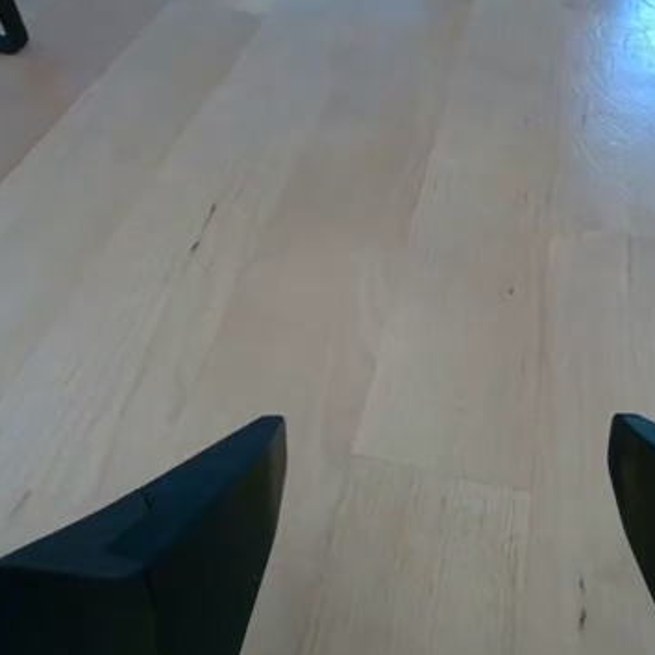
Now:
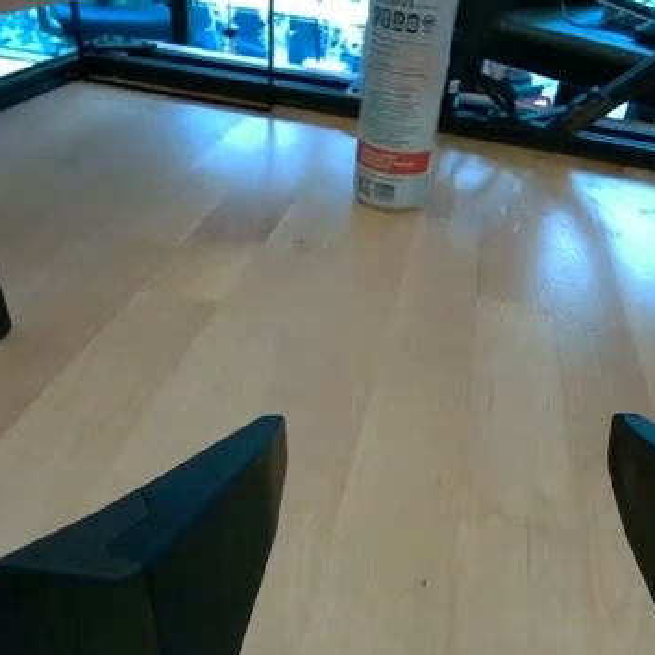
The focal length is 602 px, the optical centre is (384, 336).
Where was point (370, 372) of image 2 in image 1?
[441, 86]
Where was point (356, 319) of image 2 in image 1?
[422, 31]
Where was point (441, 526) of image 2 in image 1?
[527, 239]
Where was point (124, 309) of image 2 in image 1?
[153, 22]
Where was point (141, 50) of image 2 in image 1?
out of view
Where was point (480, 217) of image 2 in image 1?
out of view
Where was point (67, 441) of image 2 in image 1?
[105, 152]
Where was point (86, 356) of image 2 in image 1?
[115, 69]
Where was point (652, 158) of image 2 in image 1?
out of view
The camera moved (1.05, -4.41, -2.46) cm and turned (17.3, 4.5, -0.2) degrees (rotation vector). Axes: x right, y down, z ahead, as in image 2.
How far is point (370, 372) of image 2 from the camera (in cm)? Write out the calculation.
Same point in image 1: (441, 86)
Lens distortion: small
With the camera's turn undone = (441, 86) rotated by (-17.3, -4.5, 0.2) degrees = (391, 281)
Disparity in y = 281 - 372 = -91 px
Pixels from centre = 281 - 336 = -55 px
Depth = (focal length * move down - pixels from centre * move ahead) / disparity = (602 * (-4.41) - (-55) * (-2.46)) / (-91) = (-2654.82 - 135.3) / (-91) = -2790.12 / (-91) = 30.7 cm
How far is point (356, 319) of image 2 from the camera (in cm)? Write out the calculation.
Same point in image 1: (422, 31)
Lens distortion: small
With the camera's turn undone = (422, 31) rotated by (-17.3, -4.5, 0.2) degrees = (374, 235)
Disparity in y = 235 - 319 = -84 px
Pixels from centre = 235 - 336 = -101 px
Depth = (focal length * move down - pixels from centre * move ahead) / disparity = (602 * (-4.41) - (-101) * (-2.46)) / (-84) = (-2654.82 - 248.46) / (-84) = -2903.28 / (-84) = 34.6 cm
